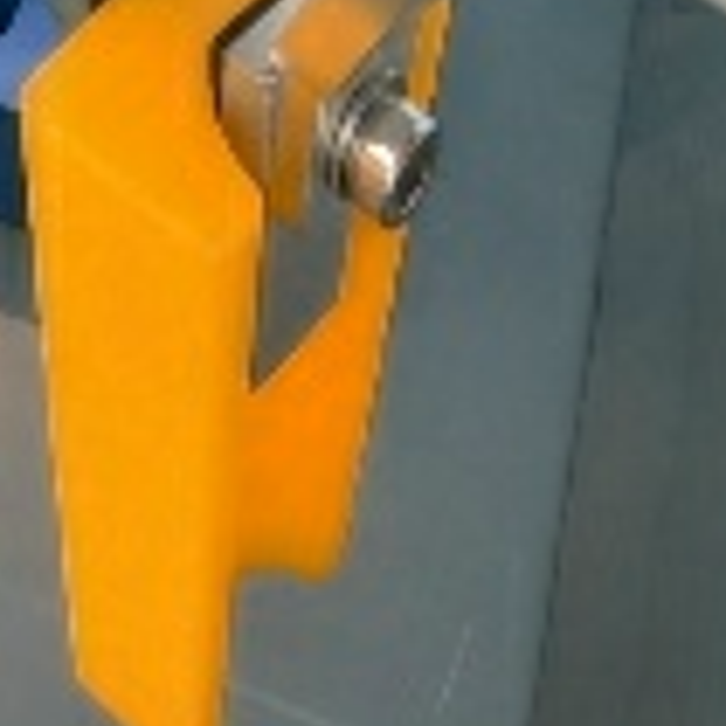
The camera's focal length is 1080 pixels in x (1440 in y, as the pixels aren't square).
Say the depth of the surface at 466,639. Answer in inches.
14.7 in

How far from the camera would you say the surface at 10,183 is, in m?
0.415 m

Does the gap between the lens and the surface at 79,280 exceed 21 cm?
no

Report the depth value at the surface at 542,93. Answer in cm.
50.4 cm

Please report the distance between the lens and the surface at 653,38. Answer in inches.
20.0 in

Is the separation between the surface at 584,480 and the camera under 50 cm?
yes

